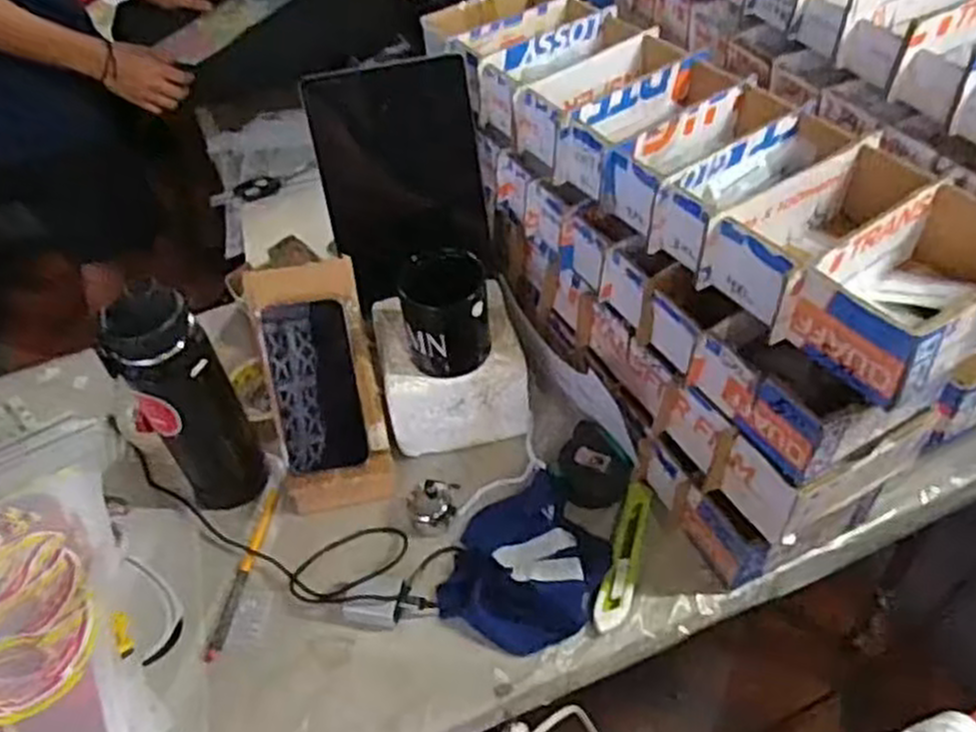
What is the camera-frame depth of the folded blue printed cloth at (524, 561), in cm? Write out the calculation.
Edge pixels: (555, 475), (472, 632)
True size across the line of sight ≈ 16.2 cm
Size in the image = √((555 − 472)² + (632 − 475)²) = 178 px
Focal length ≈ 790 px
Distance from the camera = focal length × true size ÷ size in the image = 790 × 16.2 ÷ 178 = 71.9 cm
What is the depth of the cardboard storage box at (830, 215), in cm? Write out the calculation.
Edge pixels: (723, 294), (886, 151)
True size across the line of sight ≈ 16.9 cm
Size in the image = √((886 − 723)² + (294 − 151)²) = 217 px
Distance from the camera = focal length × true size ÷ size in the image = 790 × 16.9 ÷ 217 = 61.5 cm
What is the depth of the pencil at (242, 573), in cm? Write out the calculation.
Edge pixels: (277, 485), (208, 662)
True size across the line of sight ≈ 18.1 cm
Size in the image = √((277 − 208)² + (662 − 485)²) = 190 px
Distance from the camera = focal length × true size ÷ size in the image = 790 × 18.1 ÷ 190 = 75.3 cm
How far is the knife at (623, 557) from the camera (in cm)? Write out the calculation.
Edge pixels: (645, 484), (605, 633)
True size across the line of sight ≈ 14.2 cm
Size in the image = √((645 − 605)² + (633 − 484)²) = 154 px
Distance from the camera = focal length × true size ÷ size in the image = 790 × 14.2 ÷ 154 = 72.8 cm
